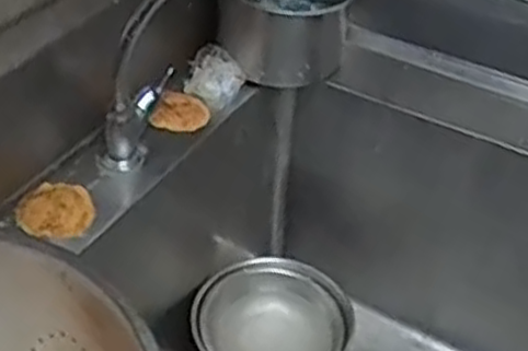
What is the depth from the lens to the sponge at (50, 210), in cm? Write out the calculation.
Edge pixels: (14, 211), (95, 211)
Physical size across the view ≈ 7.9 cm
Size in the image = 95 − 14 = 81 px
Focal length ≈ 810 px
Depth = focal length × physical size / size in the image = 810 × 7.9 / 81 = 79.0 cm
